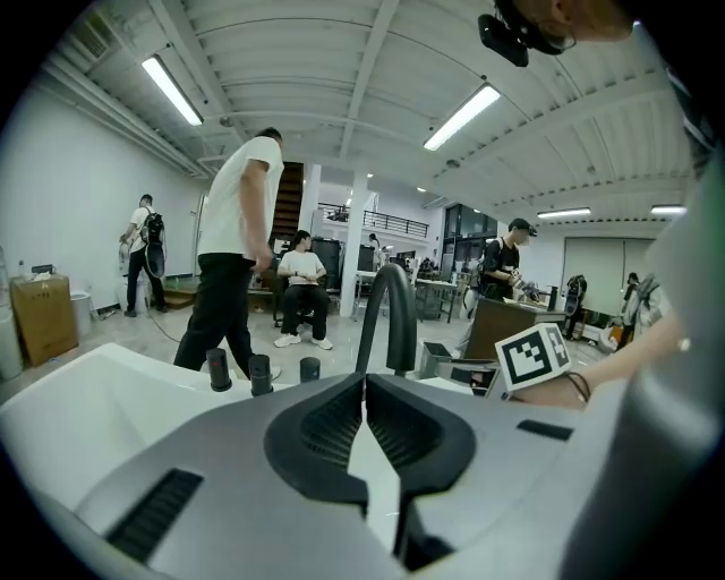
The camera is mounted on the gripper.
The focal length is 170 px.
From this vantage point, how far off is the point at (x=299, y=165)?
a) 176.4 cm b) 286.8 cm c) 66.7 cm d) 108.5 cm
b)
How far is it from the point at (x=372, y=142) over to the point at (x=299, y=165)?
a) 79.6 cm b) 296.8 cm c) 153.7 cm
c)
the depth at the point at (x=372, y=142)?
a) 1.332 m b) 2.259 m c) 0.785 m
b)
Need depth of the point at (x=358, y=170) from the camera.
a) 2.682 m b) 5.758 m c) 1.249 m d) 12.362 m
a)
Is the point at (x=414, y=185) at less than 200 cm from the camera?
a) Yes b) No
b)
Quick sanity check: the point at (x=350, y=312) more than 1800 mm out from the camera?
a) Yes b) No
a)
